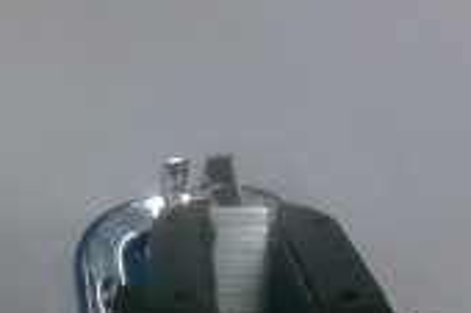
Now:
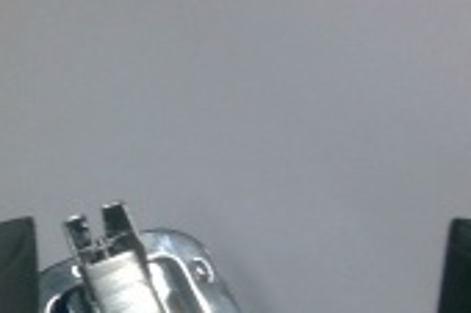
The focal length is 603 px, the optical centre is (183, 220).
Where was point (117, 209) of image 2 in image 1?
[224, 161]
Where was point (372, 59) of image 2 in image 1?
out of view
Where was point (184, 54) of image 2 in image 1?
out of view
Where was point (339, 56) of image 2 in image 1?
out of view
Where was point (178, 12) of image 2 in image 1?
out of view
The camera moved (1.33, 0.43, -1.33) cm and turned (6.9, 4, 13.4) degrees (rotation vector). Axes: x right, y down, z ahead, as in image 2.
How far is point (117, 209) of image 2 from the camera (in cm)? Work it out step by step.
In image 1: (224, 161)
Lens distortion: small
Corrected for the turn = (224, 161) rotated by (-6.9, -4, -13.4) degrees = (176, 230)
Parallax in x = 176 − 117 = 59 px
Pixels from centre = 176 − 183 = -7 px
Depth = (focal length × move right − pixels from centre × move ahead) ÷ parallax = (603 × 1.33 − (-7) × (-1.33)) ÷ 59 = (801.99 − 9.31) ÷ 59 = 792.68 ÷ 59 = 13.4 cm
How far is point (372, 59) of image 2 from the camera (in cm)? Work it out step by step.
In image 1: out of view, so can't triangulate
Depth ≈ 21.5 cm
